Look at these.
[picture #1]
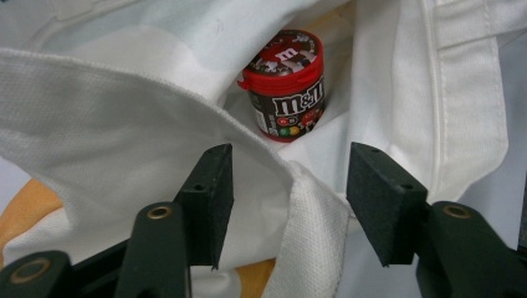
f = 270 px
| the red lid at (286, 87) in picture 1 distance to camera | 8 in |
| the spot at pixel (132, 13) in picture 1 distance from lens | 7 in |
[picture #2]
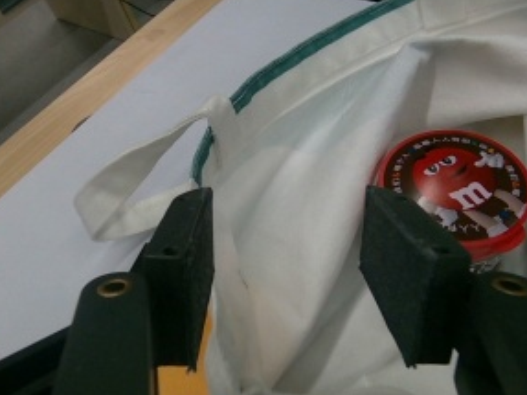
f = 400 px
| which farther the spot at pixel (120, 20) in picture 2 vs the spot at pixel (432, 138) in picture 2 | the spot at pixel (120, 20) in picture 2 |
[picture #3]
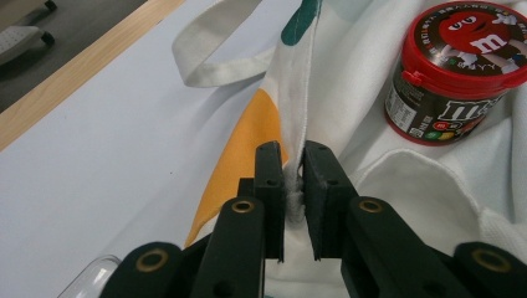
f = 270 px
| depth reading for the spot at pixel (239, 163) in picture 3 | 5 in |
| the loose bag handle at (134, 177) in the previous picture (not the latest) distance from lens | 9 in |
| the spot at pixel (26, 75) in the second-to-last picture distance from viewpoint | 61 in |
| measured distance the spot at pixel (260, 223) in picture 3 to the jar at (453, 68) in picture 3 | 6 in |
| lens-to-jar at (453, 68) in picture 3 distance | 6 in |
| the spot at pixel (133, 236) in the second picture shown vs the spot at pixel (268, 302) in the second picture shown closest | the spot at pixel (268, 302) in the second picture shown |
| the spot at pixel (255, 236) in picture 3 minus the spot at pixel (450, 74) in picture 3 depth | -3 in |
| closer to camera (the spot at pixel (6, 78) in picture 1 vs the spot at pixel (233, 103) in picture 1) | the spot at pixel (6, 78) in picture 1 |
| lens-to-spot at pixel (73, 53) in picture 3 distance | 55 in |
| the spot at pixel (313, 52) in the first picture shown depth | 8 in |
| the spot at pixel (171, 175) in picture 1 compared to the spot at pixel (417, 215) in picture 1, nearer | the spot at pixel (417, 215) in picture 1 |
